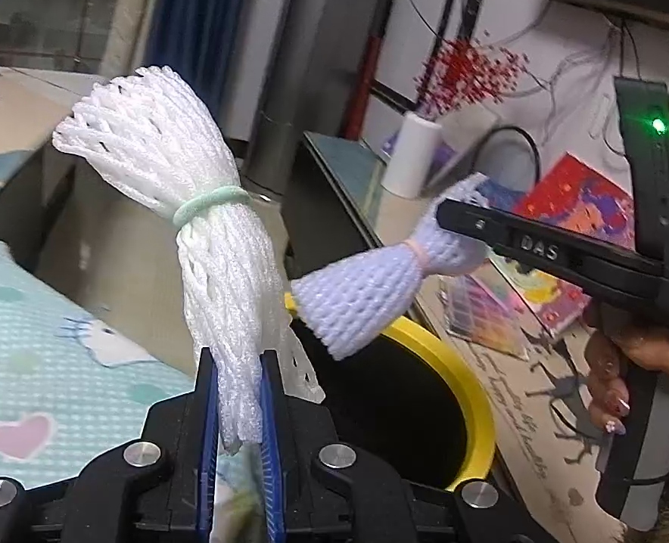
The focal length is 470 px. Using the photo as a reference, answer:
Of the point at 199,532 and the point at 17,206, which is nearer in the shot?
the point at 199,532

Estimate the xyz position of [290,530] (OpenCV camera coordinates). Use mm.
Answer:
(-5, 42, 66)

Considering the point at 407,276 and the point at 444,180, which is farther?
the point at 444,180

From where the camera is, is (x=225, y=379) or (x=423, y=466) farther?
(x=423, y=466)

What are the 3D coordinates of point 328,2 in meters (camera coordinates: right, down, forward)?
(0.020, -1.012, 1.557)

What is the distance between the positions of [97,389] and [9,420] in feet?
0.178

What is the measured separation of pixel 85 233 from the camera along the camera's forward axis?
4.258ft

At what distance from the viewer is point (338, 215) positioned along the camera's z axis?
3.373 ft

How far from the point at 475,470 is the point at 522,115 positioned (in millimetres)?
949

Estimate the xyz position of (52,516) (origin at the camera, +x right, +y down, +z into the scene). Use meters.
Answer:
(-0.045, 0.043, 0.060)

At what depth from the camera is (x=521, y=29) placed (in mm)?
1045

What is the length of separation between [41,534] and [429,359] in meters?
0.452

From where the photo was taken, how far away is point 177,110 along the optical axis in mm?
136

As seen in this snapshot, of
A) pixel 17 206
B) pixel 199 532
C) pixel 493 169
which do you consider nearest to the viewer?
pixel 199 532

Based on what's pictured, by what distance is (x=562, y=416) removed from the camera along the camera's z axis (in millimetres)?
584

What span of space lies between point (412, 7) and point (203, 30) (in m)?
0.886

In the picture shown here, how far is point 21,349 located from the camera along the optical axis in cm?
22.5

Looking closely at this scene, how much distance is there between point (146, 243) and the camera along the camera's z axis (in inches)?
54.08

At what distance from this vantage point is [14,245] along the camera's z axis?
80.6cm

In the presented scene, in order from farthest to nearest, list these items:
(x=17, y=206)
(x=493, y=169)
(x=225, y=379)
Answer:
(x=493, y=169) > (x=17, y=206) > (x=225, y=379)

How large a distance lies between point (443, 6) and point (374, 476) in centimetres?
167.1

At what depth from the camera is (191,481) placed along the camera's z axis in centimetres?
7.2
